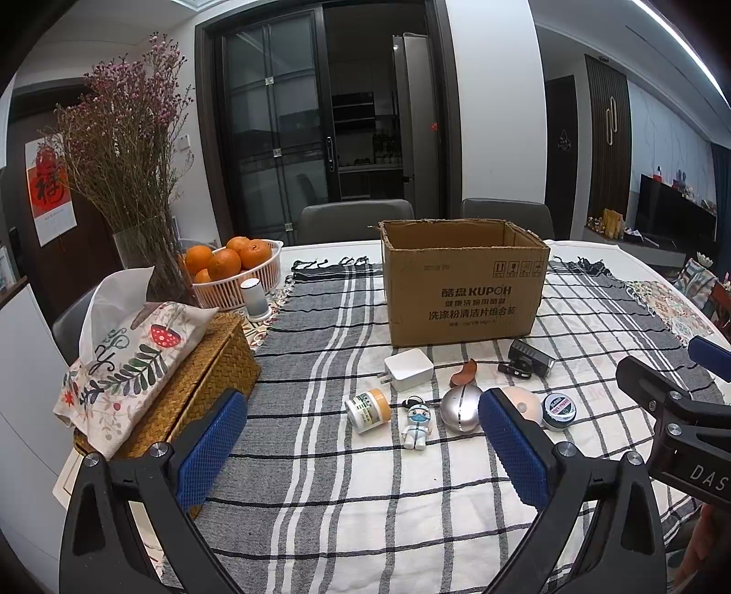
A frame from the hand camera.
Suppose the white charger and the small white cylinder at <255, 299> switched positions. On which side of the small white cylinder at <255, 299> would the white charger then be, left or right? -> Left.
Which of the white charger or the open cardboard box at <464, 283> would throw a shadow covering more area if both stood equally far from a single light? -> The open cardboard box.
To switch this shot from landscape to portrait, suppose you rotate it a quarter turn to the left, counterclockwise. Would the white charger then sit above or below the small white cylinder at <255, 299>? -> Above.
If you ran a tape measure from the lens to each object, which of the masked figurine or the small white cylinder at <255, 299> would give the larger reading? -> The small white cylinder.
